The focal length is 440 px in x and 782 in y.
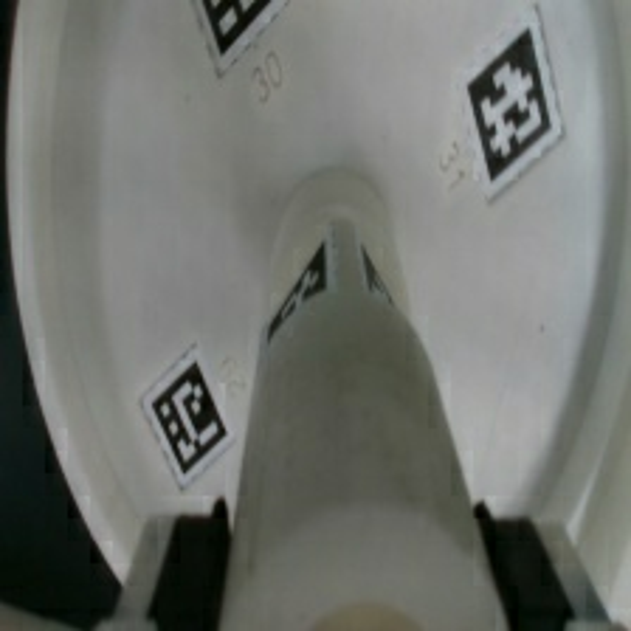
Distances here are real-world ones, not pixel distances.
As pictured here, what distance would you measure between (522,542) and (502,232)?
7.4 centimetres

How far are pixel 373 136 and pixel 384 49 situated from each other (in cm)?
1.5

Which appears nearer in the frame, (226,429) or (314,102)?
(314,102)

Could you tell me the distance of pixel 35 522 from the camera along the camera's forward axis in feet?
0.569

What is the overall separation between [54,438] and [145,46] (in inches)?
3.02

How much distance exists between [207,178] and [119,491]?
7.2 cm

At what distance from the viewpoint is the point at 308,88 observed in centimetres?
13.4

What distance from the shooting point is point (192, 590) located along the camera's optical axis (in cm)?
7.7

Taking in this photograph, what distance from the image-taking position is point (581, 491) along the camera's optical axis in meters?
0.157

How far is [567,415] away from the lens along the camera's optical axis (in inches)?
6.12

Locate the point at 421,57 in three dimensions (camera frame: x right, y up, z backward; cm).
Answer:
(3.0, 4.2, -13.1)

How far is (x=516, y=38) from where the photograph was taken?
129mm

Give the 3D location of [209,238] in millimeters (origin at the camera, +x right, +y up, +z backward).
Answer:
(-36, 13, -144)

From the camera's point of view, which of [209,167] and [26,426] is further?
[26,426]

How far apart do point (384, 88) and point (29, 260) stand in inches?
4.43

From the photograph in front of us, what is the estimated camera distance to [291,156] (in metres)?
0.138

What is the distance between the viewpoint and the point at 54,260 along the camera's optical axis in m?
0.141

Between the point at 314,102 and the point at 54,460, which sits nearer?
the point at 314,102

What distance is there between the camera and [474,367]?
0.502ft

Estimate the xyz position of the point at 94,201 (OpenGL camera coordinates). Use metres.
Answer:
(-0.071, 0.019, -0.141)

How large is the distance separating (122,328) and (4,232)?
0.143 feet
